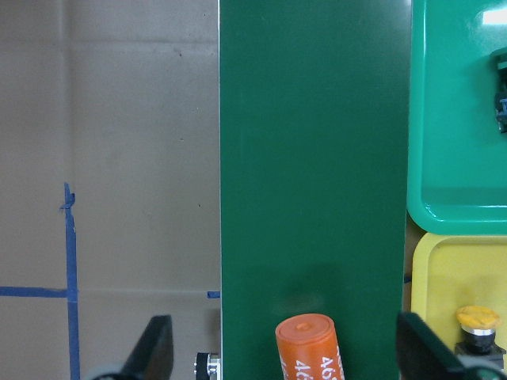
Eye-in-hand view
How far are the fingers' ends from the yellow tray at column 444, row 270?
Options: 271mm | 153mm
271mm
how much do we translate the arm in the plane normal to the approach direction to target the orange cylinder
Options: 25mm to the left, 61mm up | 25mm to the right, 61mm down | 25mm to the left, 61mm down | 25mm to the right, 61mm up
25mm to the right, 61mm down
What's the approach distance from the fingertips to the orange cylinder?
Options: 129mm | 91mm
91mm
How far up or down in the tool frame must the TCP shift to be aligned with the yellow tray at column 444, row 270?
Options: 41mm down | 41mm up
41mm down
